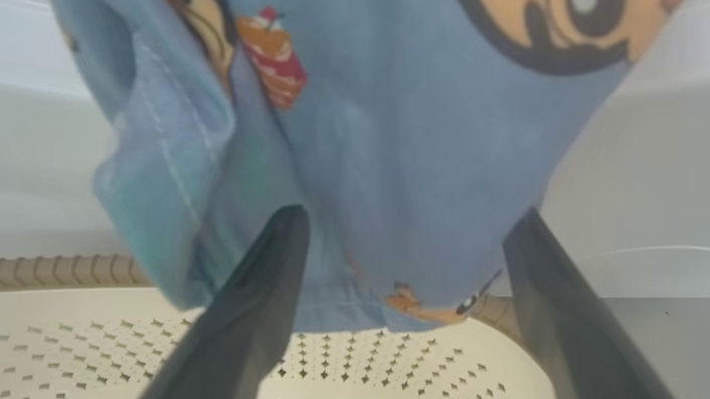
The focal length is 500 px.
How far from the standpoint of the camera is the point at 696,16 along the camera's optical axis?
0.112m

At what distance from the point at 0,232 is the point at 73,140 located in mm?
102

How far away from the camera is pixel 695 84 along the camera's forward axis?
0.392 ft

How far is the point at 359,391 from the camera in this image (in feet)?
0.940

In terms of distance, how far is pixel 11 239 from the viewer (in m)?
0.243

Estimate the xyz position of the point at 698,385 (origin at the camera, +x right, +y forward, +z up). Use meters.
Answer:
(0.233, 0.330, -0.128)

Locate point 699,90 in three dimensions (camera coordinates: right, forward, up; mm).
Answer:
(92, 121, 28)

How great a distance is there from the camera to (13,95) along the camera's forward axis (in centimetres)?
14.7

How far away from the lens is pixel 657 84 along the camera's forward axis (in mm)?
122

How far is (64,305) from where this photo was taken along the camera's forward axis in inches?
8.96

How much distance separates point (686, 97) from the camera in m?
0.123

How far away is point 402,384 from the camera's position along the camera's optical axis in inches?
10.55

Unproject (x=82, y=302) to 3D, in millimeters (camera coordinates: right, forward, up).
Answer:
(-112, 226, -41)
